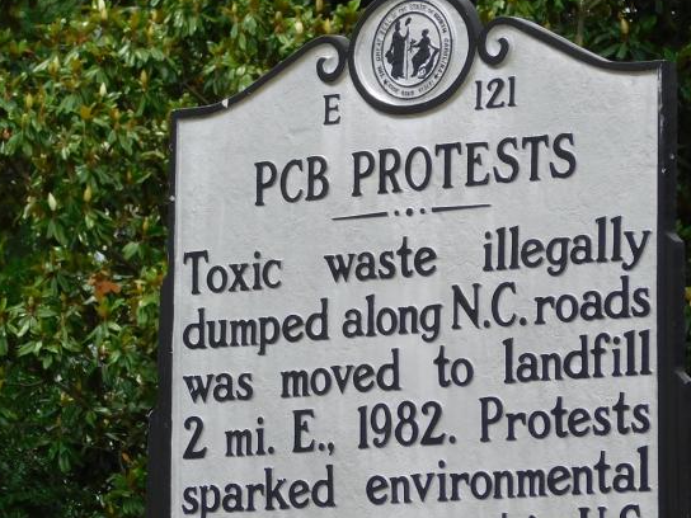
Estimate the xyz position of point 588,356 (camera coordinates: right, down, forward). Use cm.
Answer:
(62, 25, 570)

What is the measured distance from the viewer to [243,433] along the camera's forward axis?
6079 millimetres

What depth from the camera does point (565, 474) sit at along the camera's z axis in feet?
18.6

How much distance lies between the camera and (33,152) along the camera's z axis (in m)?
14.1

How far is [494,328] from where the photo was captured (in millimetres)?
5803

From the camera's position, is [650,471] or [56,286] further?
[56,286]

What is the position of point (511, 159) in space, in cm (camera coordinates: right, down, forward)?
(44, -26, 591)

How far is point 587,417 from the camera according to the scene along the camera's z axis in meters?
5.67

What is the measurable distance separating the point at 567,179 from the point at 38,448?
416 inches

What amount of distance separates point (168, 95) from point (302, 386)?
855 centimetres

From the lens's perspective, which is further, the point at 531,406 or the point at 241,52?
the point at 241,52

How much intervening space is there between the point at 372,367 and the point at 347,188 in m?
0.50

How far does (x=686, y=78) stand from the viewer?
555 inches

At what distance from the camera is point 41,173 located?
46.2ft

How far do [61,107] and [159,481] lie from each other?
821 centimetres

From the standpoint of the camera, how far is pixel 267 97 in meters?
6.30

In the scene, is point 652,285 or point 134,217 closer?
point 652,285

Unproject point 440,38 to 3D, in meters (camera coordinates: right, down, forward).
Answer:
(0.26, -0.59, 6.05)

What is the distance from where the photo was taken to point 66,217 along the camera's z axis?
1391 cm

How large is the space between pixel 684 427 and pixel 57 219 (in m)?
8.80

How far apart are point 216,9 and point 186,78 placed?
491 mm
